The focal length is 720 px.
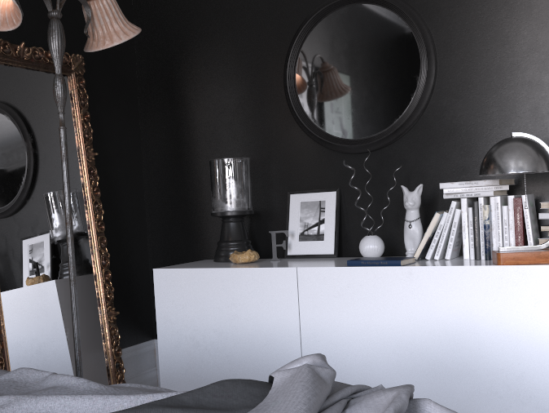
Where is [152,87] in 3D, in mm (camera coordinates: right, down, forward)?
(-828, -804, 4913)

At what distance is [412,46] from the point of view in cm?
405

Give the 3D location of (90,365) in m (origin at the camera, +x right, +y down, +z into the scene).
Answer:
(-1.07, 0.92, 4.14)

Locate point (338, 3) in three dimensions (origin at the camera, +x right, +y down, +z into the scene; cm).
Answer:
(37, -116, 422)

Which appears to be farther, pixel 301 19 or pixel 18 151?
pixel 301 19

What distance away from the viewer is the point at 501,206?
11.7 ft

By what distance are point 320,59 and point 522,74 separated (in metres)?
1.14

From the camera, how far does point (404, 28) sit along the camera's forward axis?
407 cm

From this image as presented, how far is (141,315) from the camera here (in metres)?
4.87

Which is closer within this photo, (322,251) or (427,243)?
(427,243)

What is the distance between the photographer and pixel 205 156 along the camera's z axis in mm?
4733

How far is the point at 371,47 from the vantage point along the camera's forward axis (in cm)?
416

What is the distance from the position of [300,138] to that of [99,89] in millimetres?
1341

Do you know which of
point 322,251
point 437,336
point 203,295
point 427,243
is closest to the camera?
point 437,336

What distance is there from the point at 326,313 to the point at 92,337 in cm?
145

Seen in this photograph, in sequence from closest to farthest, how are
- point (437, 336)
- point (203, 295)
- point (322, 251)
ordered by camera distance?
point (437, 336)
point (203, 295)
point (322, 251)

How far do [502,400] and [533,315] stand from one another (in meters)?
0.41

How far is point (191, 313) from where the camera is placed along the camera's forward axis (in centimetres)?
403

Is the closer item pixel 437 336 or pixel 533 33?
pixel 437 336

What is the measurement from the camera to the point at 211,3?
4677 mm

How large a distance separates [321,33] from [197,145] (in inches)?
43.2

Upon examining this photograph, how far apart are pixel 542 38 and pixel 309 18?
1304mm

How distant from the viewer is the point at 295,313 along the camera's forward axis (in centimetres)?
373
